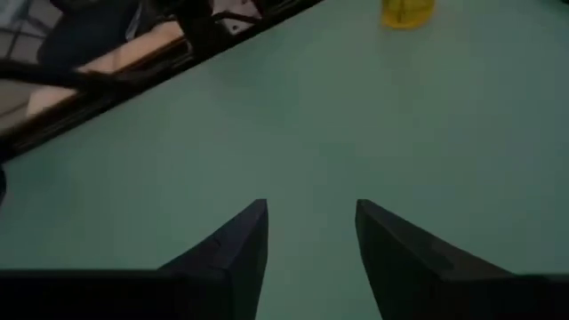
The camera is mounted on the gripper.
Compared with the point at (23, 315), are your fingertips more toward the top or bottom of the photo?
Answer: top
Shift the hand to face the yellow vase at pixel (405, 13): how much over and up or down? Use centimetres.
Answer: right by 12.9 centimeters, up by 10.0 centimeters
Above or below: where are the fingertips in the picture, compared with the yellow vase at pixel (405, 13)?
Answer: below
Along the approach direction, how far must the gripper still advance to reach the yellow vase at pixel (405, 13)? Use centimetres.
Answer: 28.4 centimeters
